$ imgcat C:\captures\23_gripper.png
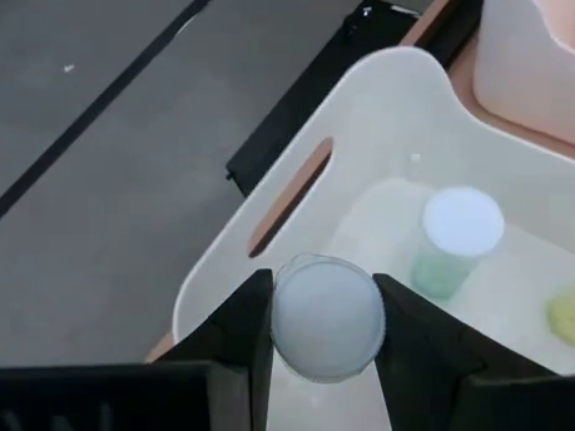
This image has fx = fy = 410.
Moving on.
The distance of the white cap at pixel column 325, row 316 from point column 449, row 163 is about 13.5 centimetres.
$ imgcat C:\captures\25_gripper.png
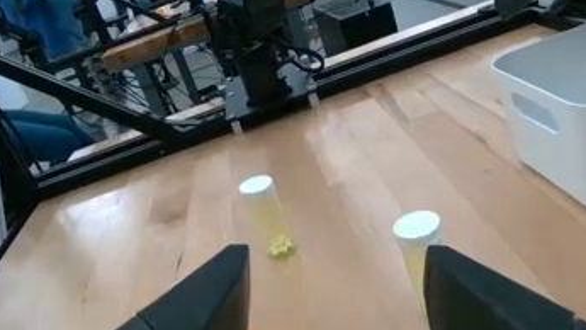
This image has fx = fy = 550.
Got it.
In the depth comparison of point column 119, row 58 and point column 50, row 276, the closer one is point column 50, row 276.
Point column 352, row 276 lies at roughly 35.3 centimetres from the camera.
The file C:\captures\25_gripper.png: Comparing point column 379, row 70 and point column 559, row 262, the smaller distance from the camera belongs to point column 559, row 262.
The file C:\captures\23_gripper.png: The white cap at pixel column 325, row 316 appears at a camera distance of 8.6 centimetres.
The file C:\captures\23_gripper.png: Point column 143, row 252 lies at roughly 123.7 centimetres from the camera.
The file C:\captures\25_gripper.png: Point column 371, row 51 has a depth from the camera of 72.8 centimetres.
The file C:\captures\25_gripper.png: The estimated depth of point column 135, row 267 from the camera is 46.1 centimetres.
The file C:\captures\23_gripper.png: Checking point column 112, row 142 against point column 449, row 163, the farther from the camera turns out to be point column 112, row 142.
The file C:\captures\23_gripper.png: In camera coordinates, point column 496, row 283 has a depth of 18.6 centimetres.
